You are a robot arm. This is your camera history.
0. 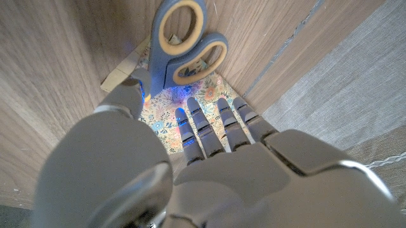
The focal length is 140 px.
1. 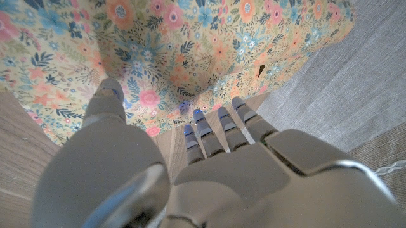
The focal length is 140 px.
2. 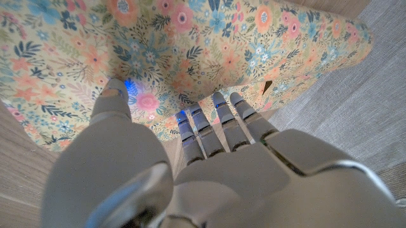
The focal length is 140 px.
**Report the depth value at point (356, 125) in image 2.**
The depth is 29.9 cm.

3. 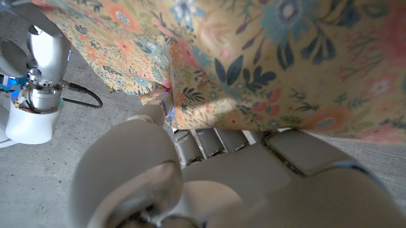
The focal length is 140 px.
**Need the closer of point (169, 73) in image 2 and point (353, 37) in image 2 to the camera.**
Point (169, 73) in image 2 is closer.

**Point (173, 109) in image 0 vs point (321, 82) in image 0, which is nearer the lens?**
Point (173, 109) in image 0 is nearer.

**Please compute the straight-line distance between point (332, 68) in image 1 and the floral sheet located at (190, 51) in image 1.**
Estimated: 35.5 cm.

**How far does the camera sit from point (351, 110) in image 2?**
I'd say 30.2 cm.

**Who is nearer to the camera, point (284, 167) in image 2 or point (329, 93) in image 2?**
It's point (284, 167) in image 2.

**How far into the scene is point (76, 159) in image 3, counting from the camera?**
About 74.0 cm from the camera.

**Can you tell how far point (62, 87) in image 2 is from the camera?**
About 11.0 cm.

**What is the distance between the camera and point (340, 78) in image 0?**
39.3 cm from the camera.

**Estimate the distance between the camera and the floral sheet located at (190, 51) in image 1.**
Looks like 14.4 cm.

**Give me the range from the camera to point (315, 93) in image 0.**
44.8 cm, roughly.

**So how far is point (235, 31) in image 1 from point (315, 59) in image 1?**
That's roughly 31.2 cm.

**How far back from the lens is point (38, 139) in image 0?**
That's 16.2 cm.

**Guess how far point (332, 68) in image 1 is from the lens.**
Somewhere near 31.7 cm.

